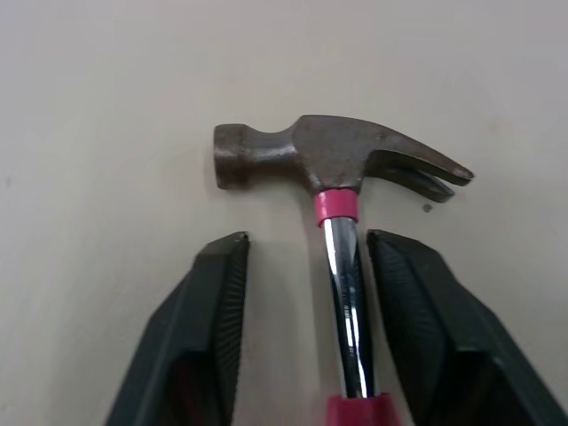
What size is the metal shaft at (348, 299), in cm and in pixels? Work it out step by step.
Actual size ≈ 4.3 cm
Edges: (337, 217), (361, 397)
Apparent size = sqrt((361 - 337)^2 + (397 - 217)^2) = 182 px
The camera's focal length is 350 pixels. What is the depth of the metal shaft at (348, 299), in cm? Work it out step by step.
Distance from the camera = focal length * actual size / apparent size = 350 * 4.3 / 182 = 8.3 cm
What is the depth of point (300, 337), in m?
0.096
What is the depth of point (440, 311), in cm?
6.2
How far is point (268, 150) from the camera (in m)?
0.097
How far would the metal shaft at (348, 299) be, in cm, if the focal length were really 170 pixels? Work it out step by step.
Distance from the camera = focal length * actual size / apparent size = 170 * 4.3 / 182 = 4.0 cm
